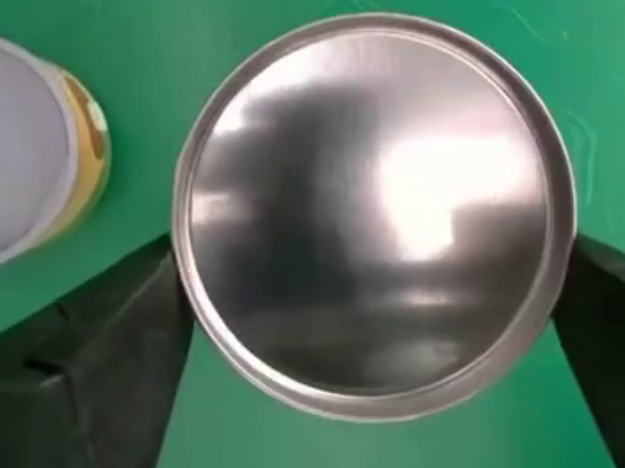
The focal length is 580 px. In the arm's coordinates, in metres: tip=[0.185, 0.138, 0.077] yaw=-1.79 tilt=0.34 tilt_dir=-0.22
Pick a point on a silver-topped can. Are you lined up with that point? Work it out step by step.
Silver-topped can: at (373, 216)
Spot straight below the gripper: (388, 259)
Gap right in the image ≈ -0.004 m
Gap up in the image ≈ 0.008 m
Image right, in the arm's axes = (cos(yaw), sin(yaw)) = (cos(-1.79), sin(-1.79)) = (-0.217, -0.976)
Image up, in the arm's axes = (-sin(yaw), cos(yaw)) = (0.976, -0.217)
Move = gap right × image right + gap up × image up = -0.004 × (-0.217, -0.976) + 0.008 × (0.976, -0.217) = (0.009, 0.002) m
Goal = tip + move = (0.185, 0.138) + (0.009, 0.002) = (0.194, 0.140) m
Distance to move = √(0.009² + 0.002²) = 0.009 m
Lined up (within 0.02 m)? 0.009 < 0.02, so yes
